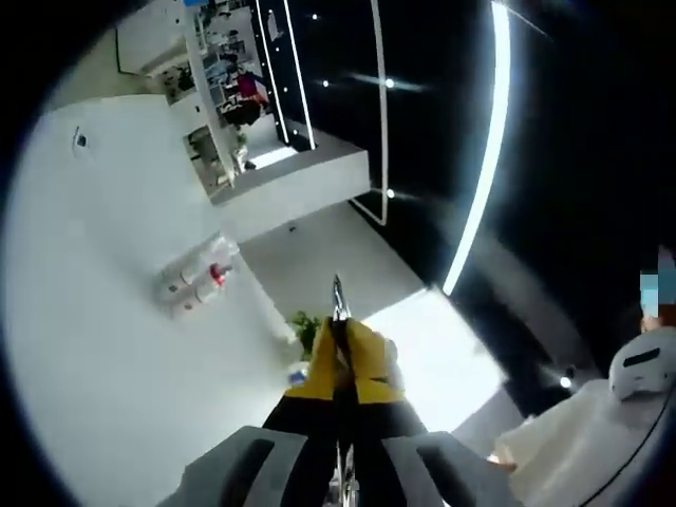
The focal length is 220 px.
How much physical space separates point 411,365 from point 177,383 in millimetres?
2481

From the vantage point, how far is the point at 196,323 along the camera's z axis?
41.9cm

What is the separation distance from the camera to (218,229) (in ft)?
2.955

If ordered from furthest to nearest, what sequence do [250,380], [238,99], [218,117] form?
[238,99]
[218,117]
[250,380]

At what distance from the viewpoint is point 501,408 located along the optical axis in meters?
1.886

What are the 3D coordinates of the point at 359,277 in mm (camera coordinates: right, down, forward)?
(160, 9, 3106)

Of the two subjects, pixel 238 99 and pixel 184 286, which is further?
pixel 238 99

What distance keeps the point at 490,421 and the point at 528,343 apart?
1067 mm

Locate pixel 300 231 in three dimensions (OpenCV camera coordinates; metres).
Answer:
(-0.788, -0.741, 3.597)

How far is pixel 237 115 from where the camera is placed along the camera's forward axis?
9.237 feet

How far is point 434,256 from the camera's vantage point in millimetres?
3194

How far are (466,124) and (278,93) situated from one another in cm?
537.8

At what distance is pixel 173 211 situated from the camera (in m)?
0.471

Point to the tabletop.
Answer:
(95, 349)

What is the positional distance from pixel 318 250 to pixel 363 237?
30.02 inches

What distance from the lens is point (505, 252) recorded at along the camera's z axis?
1.975 metres

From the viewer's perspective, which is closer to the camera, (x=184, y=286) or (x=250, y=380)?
(x=184, y=286)

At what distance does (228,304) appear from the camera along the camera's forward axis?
2.254 ft
